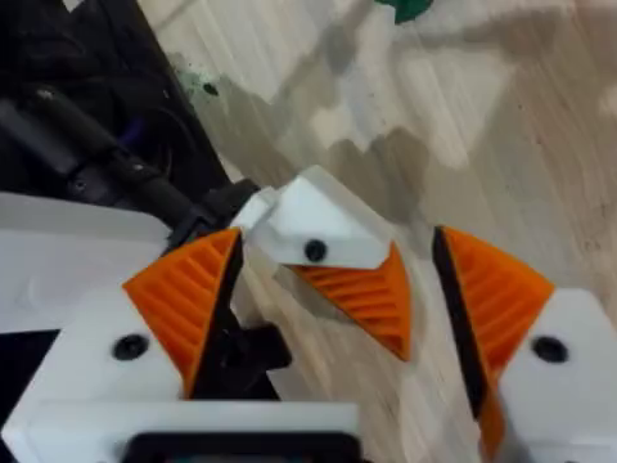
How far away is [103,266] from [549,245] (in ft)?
0.951

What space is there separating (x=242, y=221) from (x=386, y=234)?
0.061m

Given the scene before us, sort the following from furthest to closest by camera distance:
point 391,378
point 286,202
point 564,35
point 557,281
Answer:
point 391,378 > point 557,281 > point 564,35 > point 286,202

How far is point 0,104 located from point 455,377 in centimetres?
37.2

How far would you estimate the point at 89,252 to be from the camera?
19.1 centimetres

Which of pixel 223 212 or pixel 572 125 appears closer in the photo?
pixel 223 212

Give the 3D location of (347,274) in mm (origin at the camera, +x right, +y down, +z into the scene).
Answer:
(18, 19, 212)

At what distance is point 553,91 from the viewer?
296 millimetres

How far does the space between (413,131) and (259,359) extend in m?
0.253

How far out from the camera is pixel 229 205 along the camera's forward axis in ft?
0.701

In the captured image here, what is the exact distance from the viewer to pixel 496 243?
34.5 centimetres

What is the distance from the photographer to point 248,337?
0.461 m

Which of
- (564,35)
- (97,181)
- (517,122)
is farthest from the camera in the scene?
(517,122)

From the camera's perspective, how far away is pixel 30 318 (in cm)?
19.4

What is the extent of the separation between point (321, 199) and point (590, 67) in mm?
212

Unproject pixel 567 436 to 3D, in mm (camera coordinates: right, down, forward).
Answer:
(49, 39, 87)

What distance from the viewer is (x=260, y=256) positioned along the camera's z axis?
435 mm

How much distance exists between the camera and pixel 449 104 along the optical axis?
32.4 centimetres

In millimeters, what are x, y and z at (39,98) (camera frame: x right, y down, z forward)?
(-135, -67, 241)

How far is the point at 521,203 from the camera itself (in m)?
0.329

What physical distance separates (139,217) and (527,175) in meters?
0.254

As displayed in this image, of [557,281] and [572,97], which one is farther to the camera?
[557,281]

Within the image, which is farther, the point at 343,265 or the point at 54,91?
the point at 54,91
